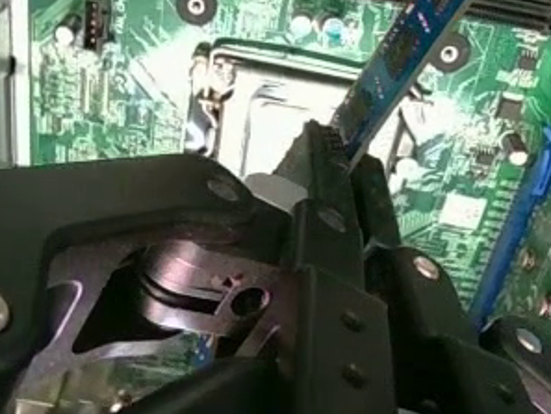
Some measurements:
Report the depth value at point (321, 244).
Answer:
0.116 meters
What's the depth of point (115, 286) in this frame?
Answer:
0.113 meters
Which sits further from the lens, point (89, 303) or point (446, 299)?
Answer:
point (446, 299)
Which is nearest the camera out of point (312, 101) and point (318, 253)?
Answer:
point (318, 253)
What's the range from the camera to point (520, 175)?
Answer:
0.235 meters
